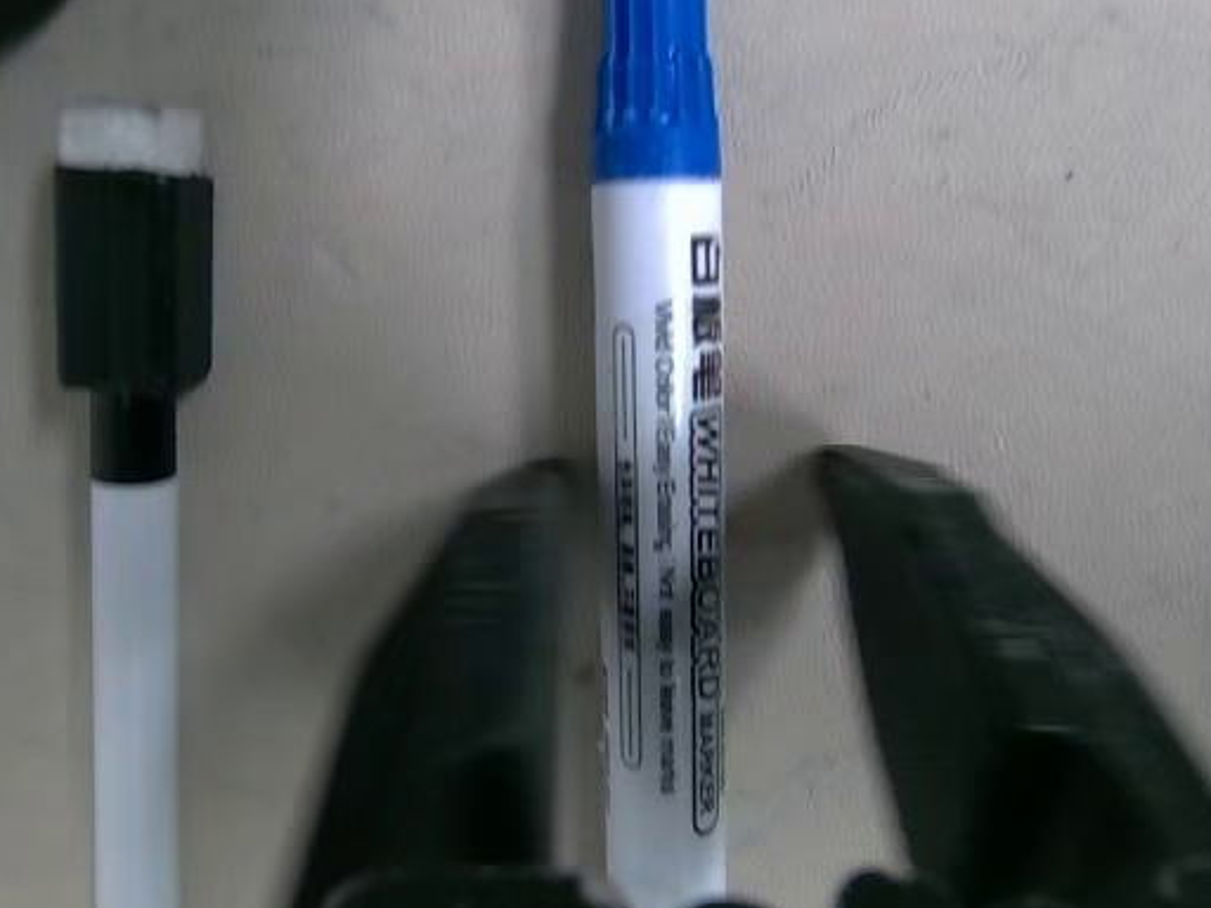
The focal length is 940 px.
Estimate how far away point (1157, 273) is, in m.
0.10
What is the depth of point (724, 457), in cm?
10.9
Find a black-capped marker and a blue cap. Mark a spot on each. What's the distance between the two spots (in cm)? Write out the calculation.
Black-capped marker: pixel (136, 519), depth: about 10.6 cm
Blue cap: pixel (656, 43), depth: about 9.4 cm
Gap across the image: about 7.7 cm
Depth gap = 10.6 - 9.4 = 1.2 cm
Distance = sqrt(gap across the image^2 + depth gap^2) = sqrt(7.7^2 + 1.2^2) = 7.8 cm
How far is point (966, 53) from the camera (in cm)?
9.9
